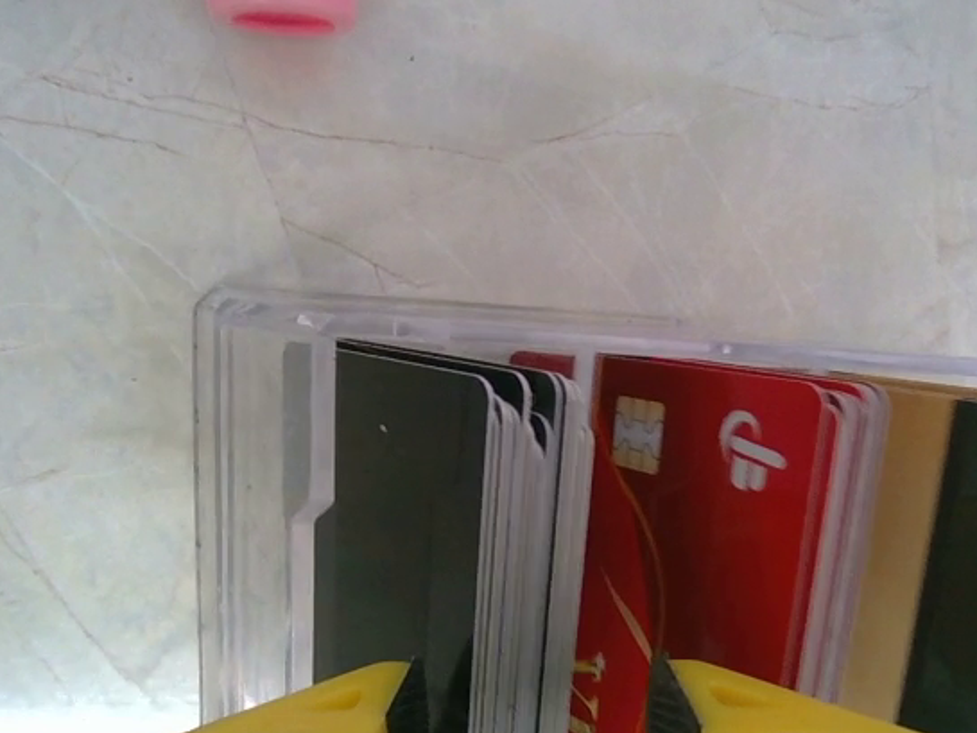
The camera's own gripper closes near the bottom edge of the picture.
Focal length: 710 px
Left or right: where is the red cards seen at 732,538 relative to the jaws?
Right

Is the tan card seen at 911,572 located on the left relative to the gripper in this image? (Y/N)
N

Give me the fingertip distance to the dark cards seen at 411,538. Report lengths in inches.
1.1 inches

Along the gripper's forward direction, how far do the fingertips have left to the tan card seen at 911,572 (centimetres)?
1.0 centimetres

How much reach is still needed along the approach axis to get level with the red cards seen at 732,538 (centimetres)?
1.2 centimetres

